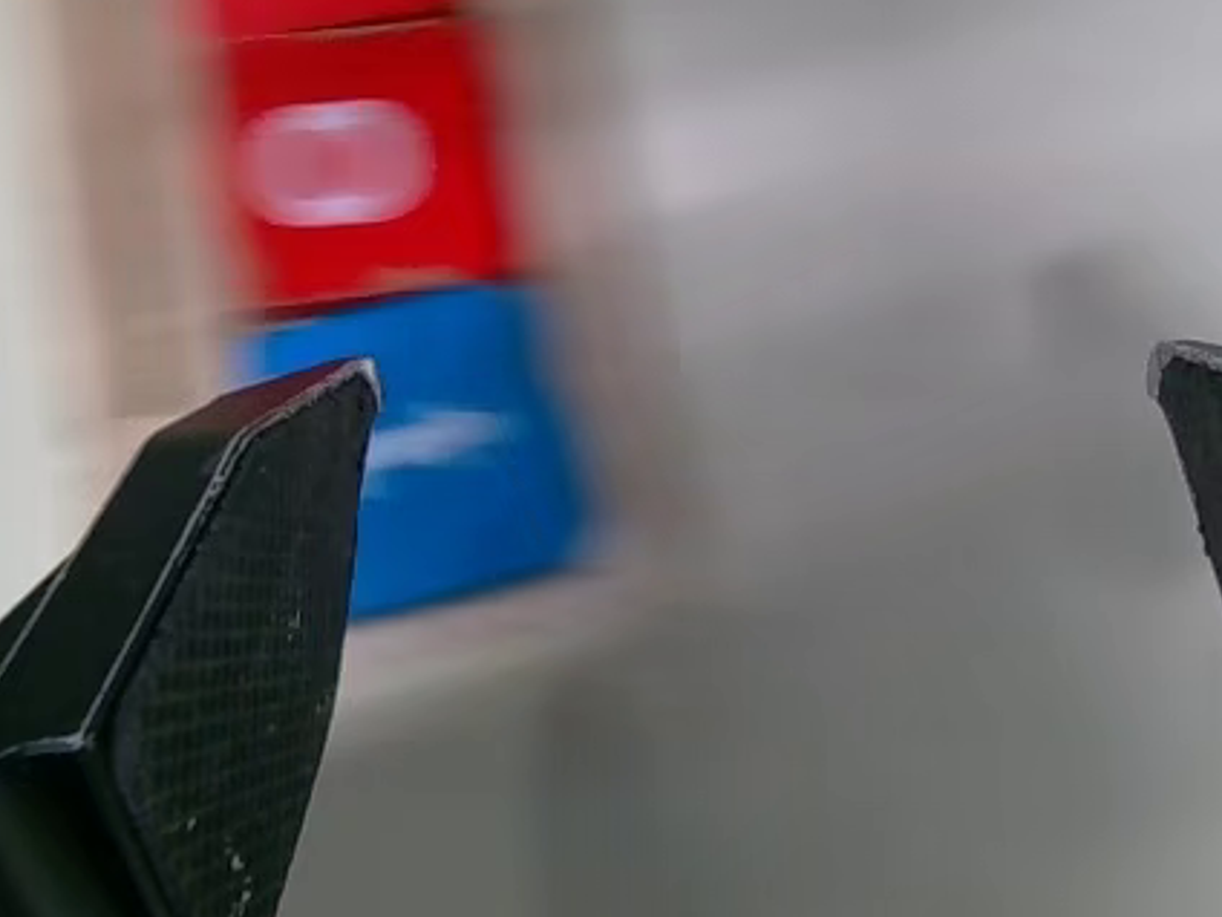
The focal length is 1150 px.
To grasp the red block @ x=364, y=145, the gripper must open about 3 cm.
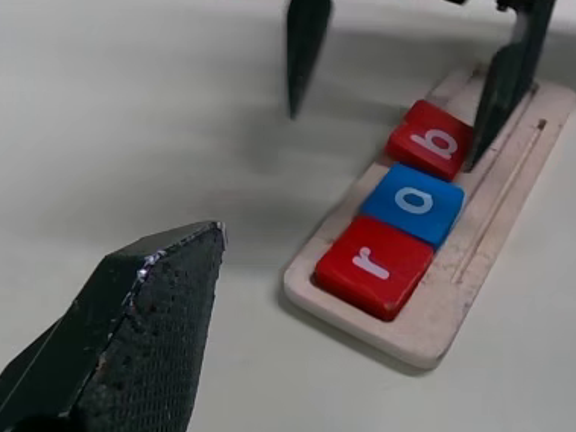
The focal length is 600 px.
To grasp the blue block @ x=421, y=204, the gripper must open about 3 cm.
